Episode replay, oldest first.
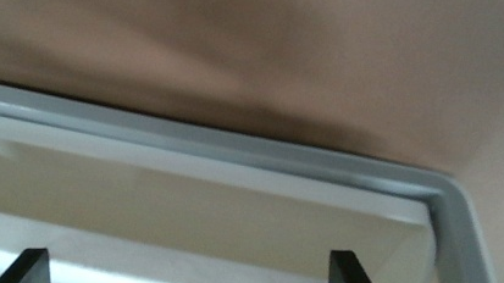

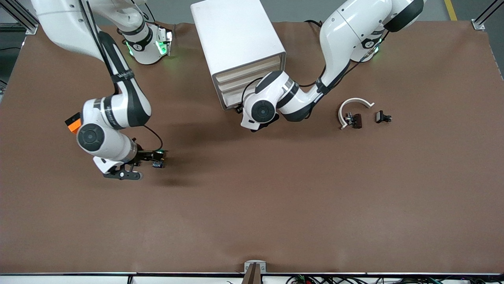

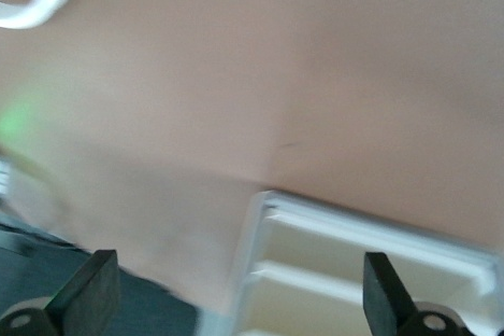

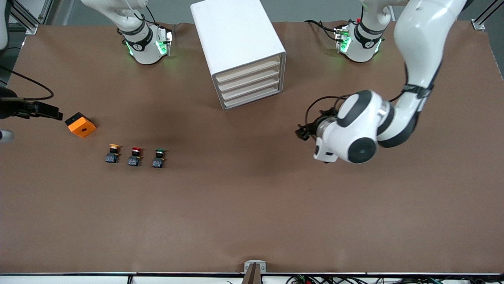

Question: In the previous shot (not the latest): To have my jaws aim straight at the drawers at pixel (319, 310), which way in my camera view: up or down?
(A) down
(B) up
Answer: (A) down

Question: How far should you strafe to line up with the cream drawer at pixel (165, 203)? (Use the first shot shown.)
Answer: left: 16 mm

